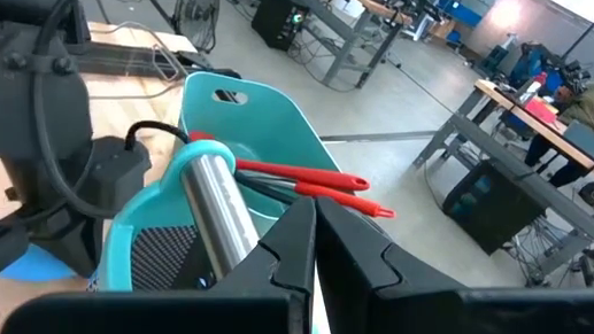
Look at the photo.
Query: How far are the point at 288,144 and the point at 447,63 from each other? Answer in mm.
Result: 5473 millimetres
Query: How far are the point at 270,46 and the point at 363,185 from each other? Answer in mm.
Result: 3307 millimetres
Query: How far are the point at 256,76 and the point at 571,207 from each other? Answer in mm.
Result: 2381 millimetres
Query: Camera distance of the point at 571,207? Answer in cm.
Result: 251.6 centimetres
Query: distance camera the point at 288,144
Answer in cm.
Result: 60.1 centimetres
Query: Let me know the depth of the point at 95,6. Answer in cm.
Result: 249.6 centimetres
